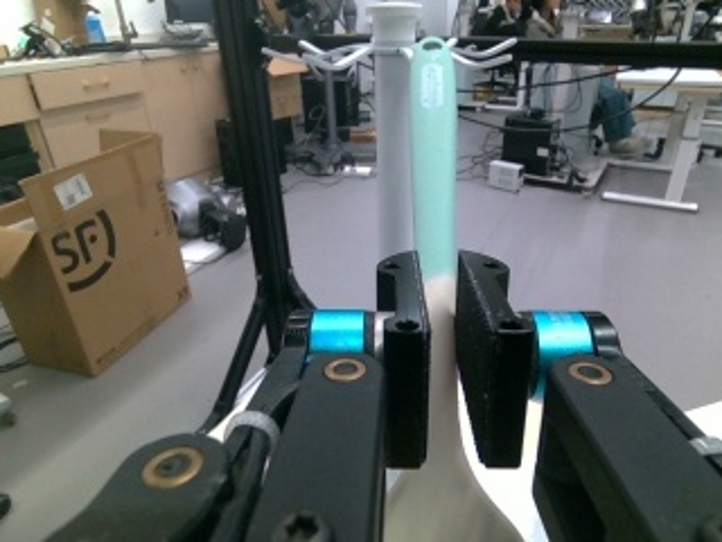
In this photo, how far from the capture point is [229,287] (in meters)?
2.111

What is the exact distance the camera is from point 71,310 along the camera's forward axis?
5.009ft

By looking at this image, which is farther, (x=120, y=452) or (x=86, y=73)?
(x=86, y=73)

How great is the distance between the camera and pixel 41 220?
4.591 ft

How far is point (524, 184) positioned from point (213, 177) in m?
2.032

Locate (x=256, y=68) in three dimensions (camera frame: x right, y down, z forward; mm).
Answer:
(-249, -484, 1187)

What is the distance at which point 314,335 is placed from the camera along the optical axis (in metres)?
0.084

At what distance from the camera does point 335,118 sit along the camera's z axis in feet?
11.735

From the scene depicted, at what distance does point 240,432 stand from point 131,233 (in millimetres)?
1814

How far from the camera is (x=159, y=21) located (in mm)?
3178

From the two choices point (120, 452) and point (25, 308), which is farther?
point (25, 308)

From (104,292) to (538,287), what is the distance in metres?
1.608

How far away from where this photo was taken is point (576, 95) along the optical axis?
2965 mm

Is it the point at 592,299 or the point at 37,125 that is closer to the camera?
the point at 592,299

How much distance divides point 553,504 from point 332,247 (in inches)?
92.23

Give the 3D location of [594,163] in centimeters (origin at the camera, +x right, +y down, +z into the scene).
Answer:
(161.8, -74.2, 328.6)

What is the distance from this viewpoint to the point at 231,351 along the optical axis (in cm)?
172.6
